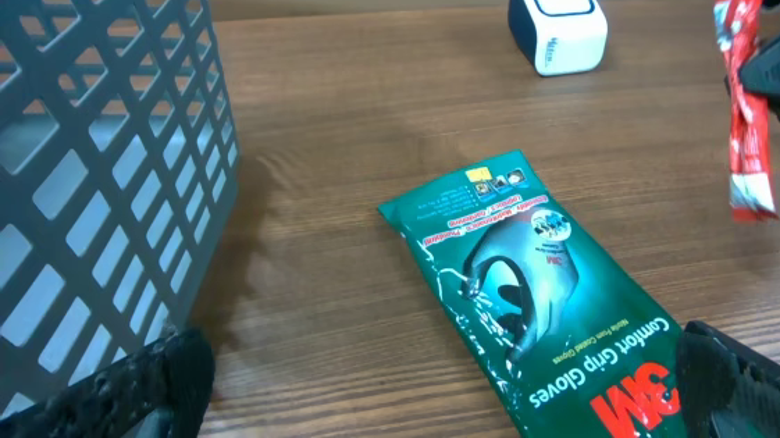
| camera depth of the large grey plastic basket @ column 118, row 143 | 0.193 m. |
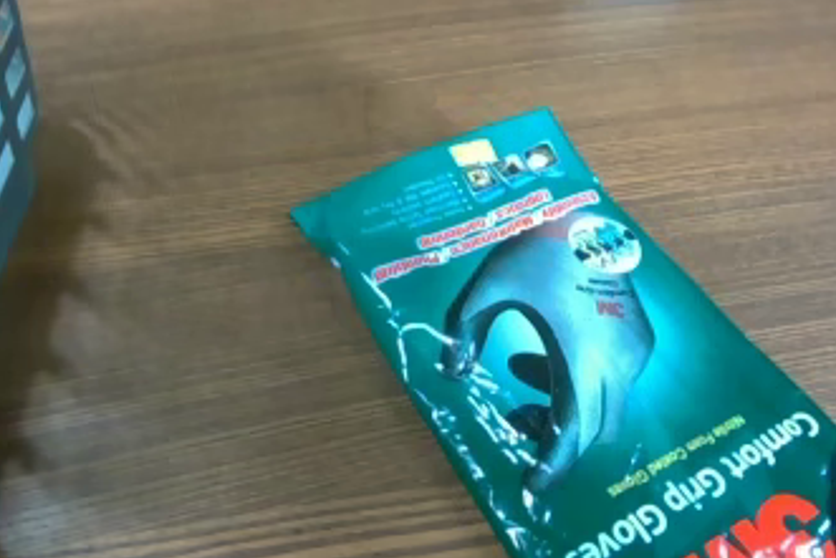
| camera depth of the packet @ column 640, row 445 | 0.286 m. |
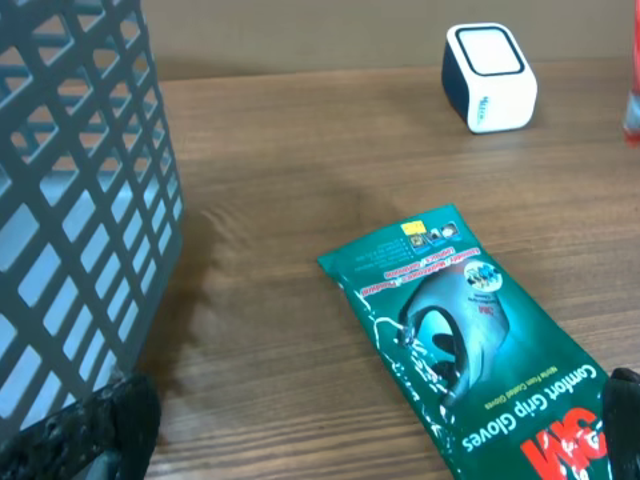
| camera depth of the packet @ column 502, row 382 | 0.286 m. |
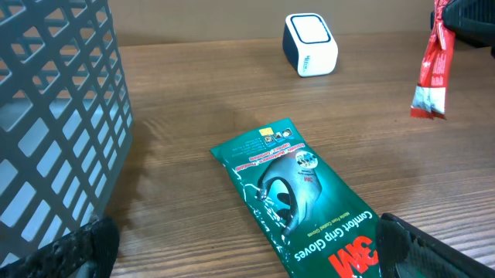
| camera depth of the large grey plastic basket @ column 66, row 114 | 0.193 m. |
